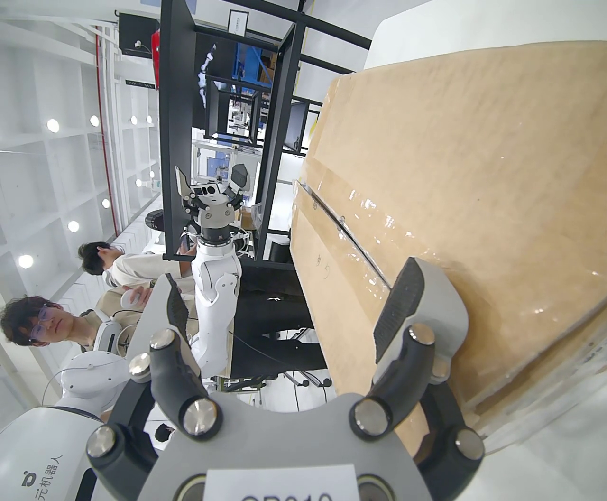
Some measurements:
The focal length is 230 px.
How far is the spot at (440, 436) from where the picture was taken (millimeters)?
65
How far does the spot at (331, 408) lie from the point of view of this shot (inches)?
2.5
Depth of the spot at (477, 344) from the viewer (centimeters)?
8.0
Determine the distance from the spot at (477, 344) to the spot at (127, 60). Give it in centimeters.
593.8
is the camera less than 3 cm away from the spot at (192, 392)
no
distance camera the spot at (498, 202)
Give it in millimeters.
74
